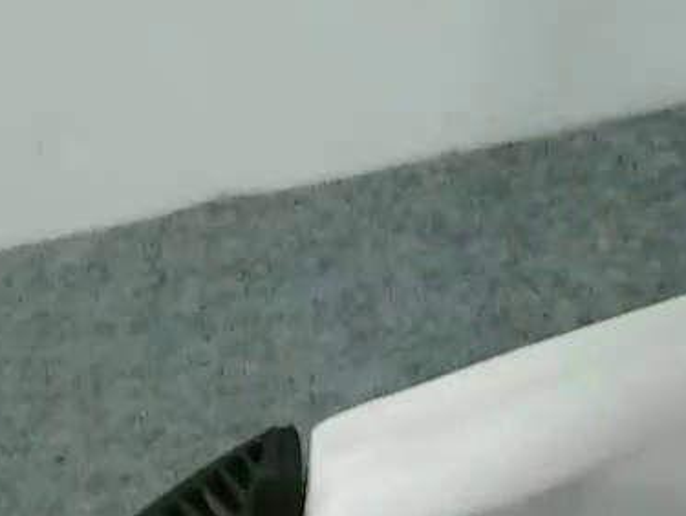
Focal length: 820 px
Question: How far from the camera would you say the spot at (333,24) is?
[A] 690 mm
[B] 332 mm
Answer: B

Question: More than 500 mm between the camera and the spot at (26,215)?
[A] No
[B] Yes
Answer: A

Question: Please compare the spot at (297,487) and the spot at (26,143) and say which is nearer to the camera.
[A] the spot at (297,487)
[B] the spot at (26,143)
Answer: A

Question: camera to the spot at (553,322) distance pls
[A] 160 mm
[B] 301 mm
Answer: B

Question: Tell me how far it is between the spot at (553,322) and the spot at (297,487).
[A] 325 mm
[B] 126 mm
[C] 78 mm
[D] 202 mm
Answer: D

